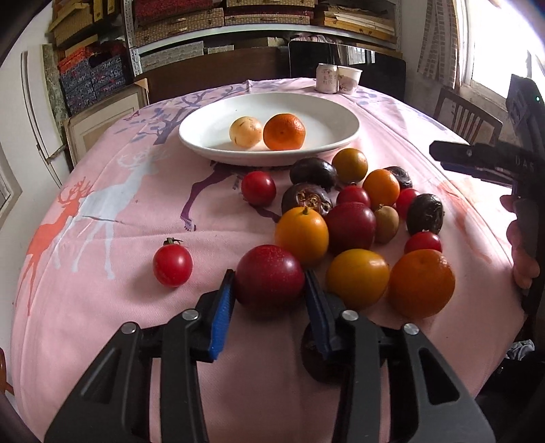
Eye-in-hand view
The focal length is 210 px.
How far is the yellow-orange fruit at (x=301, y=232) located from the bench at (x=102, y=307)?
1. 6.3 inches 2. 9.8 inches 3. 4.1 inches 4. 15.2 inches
1
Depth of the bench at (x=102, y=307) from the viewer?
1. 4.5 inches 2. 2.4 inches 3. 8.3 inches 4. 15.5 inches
1
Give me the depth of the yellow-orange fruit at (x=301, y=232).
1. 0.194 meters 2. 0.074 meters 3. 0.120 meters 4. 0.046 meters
3
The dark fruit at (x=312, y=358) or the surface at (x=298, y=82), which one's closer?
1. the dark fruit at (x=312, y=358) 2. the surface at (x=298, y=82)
1
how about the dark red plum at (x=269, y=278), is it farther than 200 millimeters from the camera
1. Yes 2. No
2
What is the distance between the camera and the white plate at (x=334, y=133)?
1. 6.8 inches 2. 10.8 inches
2
